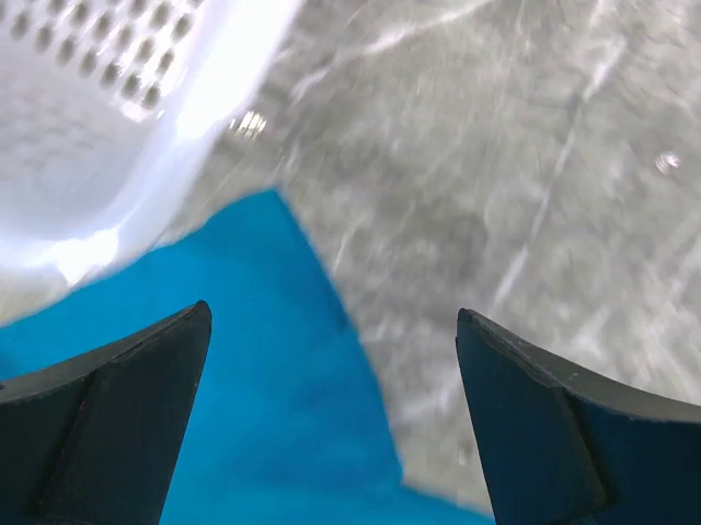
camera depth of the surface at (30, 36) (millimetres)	177
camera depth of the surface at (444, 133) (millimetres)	208
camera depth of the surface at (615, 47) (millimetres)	205
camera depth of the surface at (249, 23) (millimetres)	185
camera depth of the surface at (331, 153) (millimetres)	206
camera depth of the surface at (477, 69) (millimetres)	202
